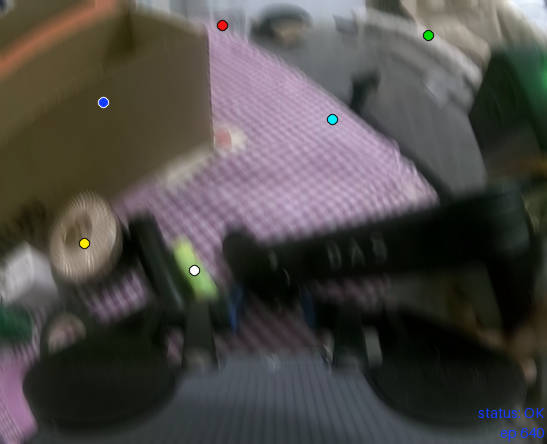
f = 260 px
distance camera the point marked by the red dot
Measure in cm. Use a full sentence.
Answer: The camera sees the point marked by the red dot at a depth of 98.7cm.
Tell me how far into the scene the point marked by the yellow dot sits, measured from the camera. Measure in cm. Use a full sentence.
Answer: The distance between the camera and the point marked by the yellow dot comes out to 12.2cm.
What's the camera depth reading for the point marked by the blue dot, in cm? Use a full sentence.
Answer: From the lens, the point marked by the blue dot is about 11.3cm away.
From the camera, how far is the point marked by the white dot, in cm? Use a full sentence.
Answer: By my estimate, the point marked by the white dot is 14.5cm from the camera.
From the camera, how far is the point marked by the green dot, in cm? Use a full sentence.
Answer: The scene depth at the point marked by the green dot is 33.1cm.
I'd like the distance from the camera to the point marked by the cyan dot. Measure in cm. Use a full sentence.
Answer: The point marked by the cyan dot is at a depth of 25.4cm.
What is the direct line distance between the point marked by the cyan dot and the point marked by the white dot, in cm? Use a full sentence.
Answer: The actual distance between the point marked by the cyan dot and the point marked by the white dot is close to 20.8cm.
